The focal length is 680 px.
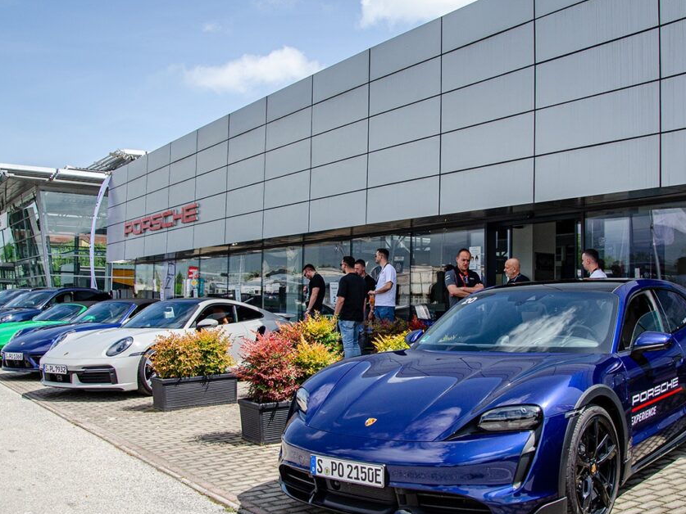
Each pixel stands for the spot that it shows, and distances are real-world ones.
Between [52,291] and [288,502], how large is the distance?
639 inches

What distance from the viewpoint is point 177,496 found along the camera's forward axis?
16.1 ft

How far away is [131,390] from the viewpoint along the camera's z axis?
9757 millimetres

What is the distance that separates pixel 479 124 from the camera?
12.5 m

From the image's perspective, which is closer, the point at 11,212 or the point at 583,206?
the point at 583,206

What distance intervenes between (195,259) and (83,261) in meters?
22.3

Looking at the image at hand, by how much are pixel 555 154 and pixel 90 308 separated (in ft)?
29.9

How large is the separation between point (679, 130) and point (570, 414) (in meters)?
7.21

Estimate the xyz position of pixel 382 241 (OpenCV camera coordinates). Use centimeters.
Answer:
(94, -37, 1595)

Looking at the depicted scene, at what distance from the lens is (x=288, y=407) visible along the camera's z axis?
6642 mm

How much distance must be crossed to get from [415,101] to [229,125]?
902cm

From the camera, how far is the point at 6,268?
52.9 meters

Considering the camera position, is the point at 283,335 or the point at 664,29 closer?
the point at 283,335

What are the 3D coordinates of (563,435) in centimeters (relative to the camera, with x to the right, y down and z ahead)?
(119, 96, 358)

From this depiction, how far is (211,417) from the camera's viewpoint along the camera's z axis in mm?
8171

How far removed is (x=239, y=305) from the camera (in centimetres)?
1119

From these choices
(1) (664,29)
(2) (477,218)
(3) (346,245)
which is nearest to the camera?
(1) (664,29)

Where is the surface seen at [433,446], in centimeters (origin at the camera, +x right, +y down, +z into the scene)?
(48, 99, 351)

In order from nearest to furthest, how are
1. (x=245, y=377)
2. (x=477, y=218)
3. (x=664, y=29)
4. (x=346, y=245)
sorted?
(x=245, y=377) → (x=664, y=29) → (x=477, y=218) → (x=346, y=245)

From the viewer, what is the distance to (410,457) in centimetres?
351

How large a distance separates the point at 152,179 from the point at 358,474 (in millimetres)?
24969

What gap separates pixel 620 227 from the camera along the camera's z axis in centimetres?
1102

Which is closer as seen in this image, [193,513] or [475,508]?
[475,508]
